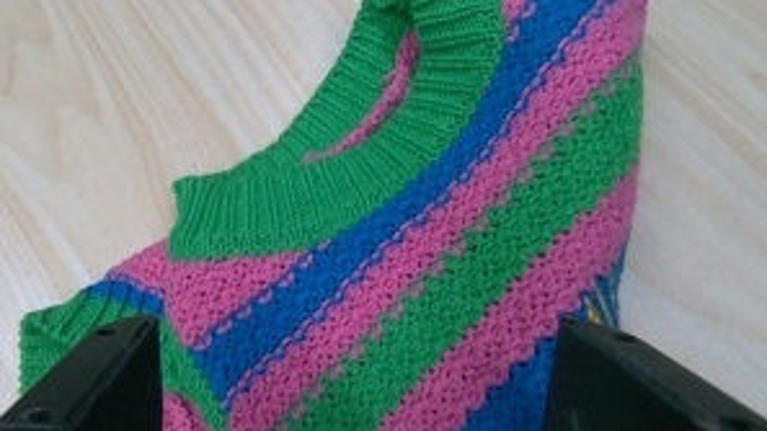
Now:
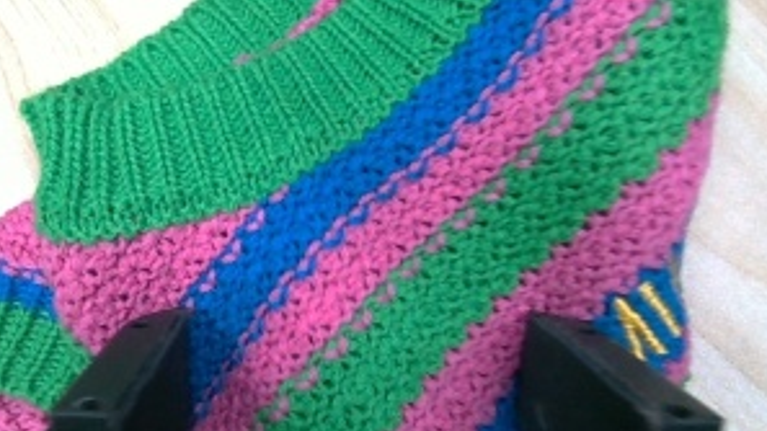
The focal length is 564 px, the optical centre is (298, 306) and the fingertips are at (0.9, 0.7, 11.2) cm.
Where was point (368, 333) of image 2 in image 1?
[381, 340]
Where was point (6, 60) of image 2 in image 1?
[146, 152]
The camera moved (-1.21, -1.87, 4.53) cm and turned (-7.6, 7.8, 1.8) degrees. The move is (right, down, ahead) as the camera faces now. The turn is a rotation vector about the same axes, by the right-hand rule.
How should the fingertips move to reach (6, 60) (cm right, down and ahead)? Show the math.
Match in image 1: (146, 152)
Lens distortion: small, but there's too little parallax to triangulate reliably
Depth by eye: about 12.3 cm
Right of the camera = (x - centre x) * depth / focal length = (6 - 298) * 12.3 / 564 = -6.4 cm
Down from the camera = (y - centre y) * depth / focal length = (60 - 306) * 12.3 / 564 = -5.4 cm
Offset = (right, down, depth) - fingertips = (-6.4, -5.4, 12.3) - (0.9, 0.7, 11.2) = (-7.3, -6.1, 1.1) cm
Would the fingertips close on that exact spot? no
